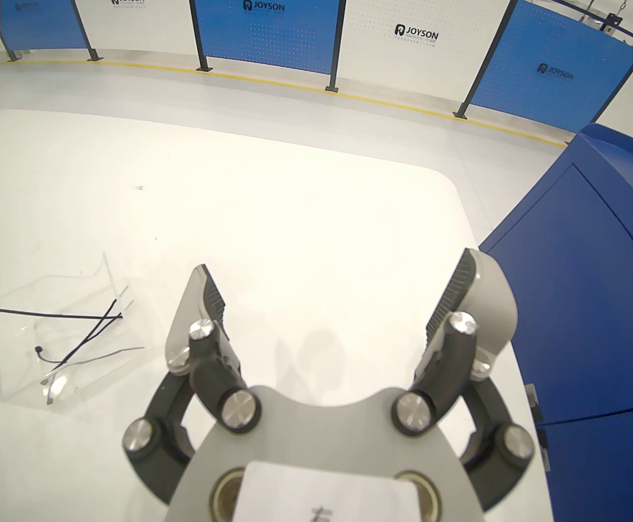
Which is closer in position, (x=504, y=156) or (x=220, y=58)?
(x=504, y=156)

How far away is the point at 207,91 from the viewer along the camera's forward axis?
2.30 meters

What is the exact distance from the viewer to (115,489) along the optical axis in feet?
0.43

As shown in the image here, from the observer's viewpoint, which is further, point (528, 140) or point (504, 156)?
point (528, 140)

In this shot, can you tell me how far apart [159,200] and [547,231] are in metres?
0.52

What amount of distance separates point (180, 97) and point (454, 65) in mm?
2711

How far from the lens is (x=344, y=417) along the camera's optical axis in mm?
57

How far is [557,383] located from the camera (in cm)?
24.0

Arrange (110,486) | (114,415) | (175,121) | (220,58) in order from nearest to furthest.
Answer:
(110,486) → (114,415) → (175,121) → (220,58)

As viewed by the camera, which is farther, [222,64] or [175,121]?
[222,64]

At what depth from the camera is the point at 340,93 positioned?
2.59 meters

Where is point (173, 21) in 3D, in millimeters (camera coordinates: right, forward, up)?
(-1559, 2301, 2443)

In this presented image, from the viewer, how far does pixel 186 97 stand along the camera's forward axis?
2.18 m

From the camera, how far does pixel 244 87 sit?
2.43 meters

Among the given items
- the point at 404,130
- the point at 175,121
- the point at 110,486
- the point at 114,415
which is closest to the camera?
the point at 110,486

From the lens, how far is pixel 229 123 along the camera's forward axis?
194.1 cm

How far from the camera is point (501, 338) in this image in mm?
78

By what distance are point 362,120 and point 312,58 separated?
96.5cm

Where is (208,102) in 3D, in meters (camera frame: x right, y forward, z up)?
(-1.032, 2.155, 1.392)

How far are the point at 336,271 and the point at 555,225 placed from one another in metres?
0.31

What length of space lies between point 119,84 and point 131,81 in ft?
0.40

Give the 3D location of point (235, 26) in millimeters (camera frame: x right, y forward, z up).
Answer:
(-860, 2294, 2309)

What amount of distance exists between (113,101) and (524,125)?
14.070 ft
